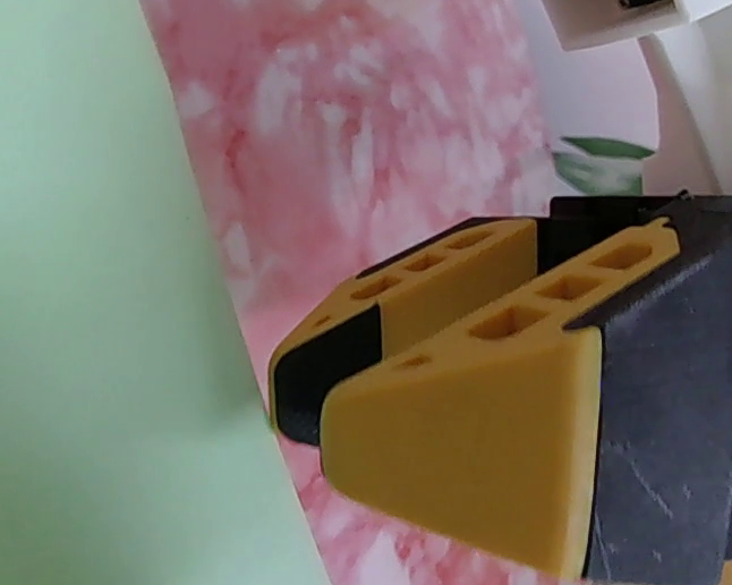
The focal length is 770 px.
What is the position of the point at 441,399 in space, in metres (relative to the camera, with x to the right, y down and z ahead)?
(0.010, 0.014, 0.100)

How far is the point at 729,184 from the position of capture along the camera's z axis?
0.150m

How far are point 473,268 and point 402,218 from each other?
0.172 m

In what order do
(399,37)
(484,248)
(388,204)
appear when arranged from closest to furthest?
(484,248) < (388,204) < (399,37)

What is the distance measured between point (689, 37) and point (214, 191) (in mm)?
128

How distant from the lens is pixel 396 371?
106 millimetres

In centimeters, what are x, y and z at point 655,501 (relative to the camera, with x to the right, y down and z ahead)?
(4.2, 3.0, 10.1)

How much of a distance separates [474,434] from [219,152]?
135mm

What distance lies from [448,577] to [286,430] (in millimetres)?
208

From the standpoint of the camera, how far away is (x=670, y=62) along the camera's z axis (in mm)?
143

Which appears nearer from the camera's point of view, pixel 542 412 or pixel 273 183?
pixel 542 412

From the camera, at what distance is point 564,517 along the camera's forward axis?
95mm

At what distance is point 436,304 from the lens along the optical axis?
142mm

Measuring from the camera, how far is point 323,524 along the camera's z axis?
0.230 m

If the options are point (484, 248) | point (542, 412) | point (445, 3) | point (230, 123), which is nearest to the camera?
point (542, 412)

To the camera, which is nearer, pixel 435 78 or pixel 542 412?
pixel 542 412

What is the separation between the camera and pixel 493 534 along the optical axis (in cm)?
9.9

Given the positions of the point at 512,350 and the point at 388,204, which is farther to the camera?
the point at 388,204

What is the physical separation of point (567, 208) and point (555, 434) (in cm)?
8.9

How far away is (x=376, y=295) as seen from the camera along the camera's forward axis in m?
0.152

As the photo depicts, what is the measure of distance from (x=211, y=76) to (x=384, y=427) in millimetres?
140

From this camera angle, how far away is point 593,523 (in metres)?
0.097

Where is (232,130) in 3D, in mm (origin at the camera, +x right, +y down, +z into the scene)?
(-38, -47, 216)
